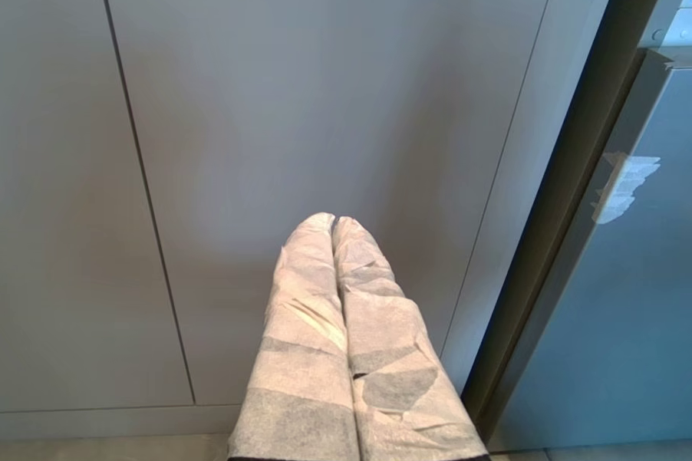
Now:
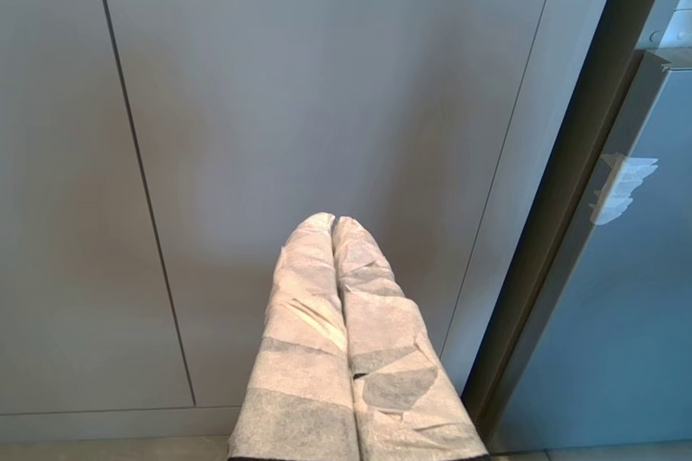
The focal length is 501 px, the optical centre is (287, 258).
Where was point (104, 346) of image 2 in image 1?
[104, 345]
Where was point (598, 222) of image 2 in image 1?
[600, 221]
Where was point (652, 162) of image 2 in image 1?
[654, 161]
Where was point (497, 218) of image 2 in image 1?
[498, 217]
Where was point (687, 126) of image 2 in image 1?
[689, 126]
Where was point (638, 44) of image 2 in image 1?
[641, 43]
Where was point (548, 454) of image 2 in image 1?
[548, 453]
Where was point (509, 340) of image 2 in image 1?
[510, 339]
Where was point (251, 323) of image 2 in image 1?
[251, 322]
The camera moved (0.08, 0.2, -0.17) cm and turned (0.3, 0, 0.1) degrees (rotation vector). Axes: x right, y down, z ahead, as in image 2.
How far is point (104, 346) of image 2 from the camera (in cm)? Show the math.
In image 1: (104, 345)
Lens distortion: small
Corrected for the turn = (104, 345) rotated by (-0.3, 0, -0.1) degrees = (104, 348)
Parallax in y = 348 − 346 = 2 px, too small to triangulate
Depth ≈ 83.7 cm
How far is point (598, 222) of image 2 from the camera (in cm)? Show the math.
In image 1: (600, 221)
Lens distortion: small
Corrected for the turn = (600, 221) rotated by (-0.3, 0, -0.1) degrees = (600, 223)
Parallax in x = 600 − 598 = 2 px, too small to triangulate
Depth ≈ 61.9 cm
